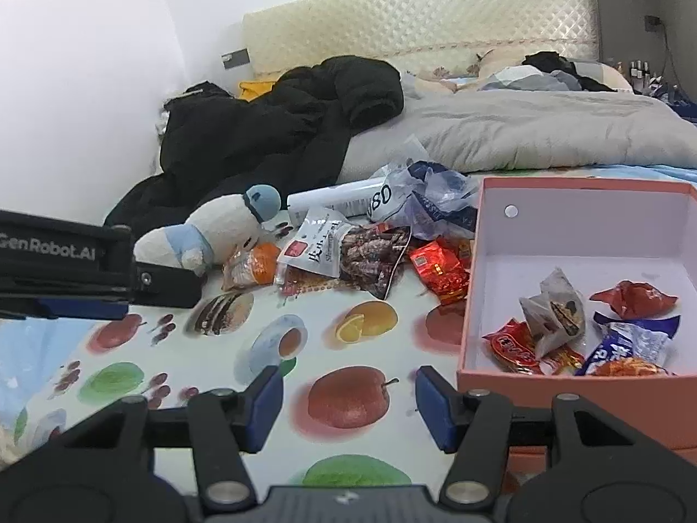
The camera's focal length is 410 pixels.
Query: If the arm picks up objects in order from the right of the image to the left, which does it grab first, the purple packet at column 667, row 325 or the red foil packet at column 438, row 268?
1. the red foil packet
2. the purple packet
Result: 2
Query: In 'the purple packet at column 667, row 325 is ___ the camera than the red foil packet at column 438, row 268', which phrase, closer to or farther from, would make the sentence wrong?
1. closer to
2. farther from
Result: 2
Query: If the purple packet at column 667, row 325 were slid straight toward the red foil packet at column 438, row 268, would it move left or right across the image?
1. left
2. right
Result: 1
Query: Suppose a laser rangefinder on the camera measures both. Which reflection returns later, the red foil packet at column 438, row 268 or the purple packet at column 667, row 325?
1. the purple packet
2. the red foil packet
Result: 2
